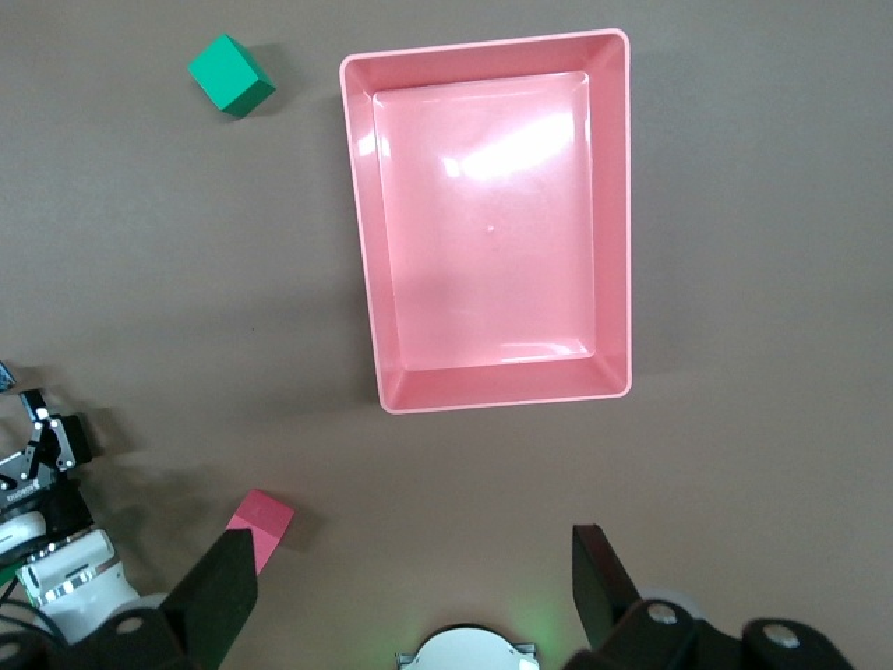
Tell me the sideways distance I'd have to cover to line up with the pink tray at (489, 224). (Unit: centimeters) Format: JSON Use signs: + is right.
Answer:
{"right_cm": 5.6}
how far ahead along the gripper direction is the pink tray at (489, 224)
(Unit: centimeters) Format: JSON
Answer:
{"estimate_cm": 42.4}
